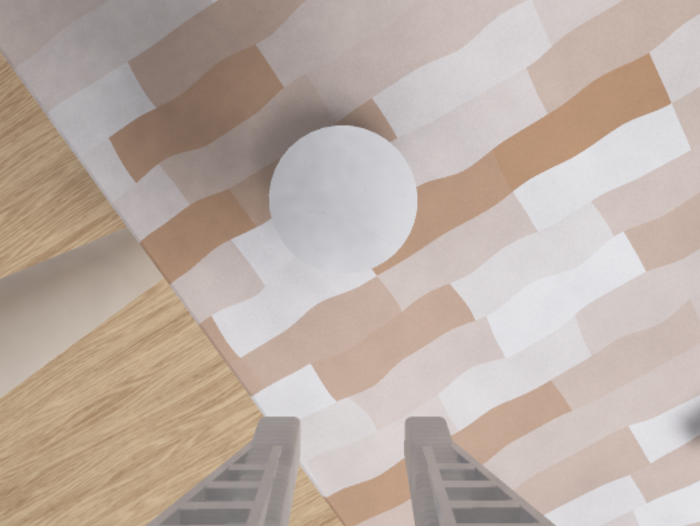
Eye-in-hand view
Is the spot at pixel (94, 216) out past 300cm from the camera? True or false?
false
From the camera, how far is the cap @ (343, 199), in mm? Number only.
178
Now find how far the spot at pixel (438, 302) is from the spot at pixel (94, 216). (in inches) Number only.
39.6
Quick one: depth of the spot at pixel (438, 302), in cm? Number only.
20.8
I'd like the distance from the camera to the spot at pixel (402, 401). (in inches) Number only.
8.6
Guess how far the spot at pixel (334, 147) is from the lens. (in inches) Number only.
6.8
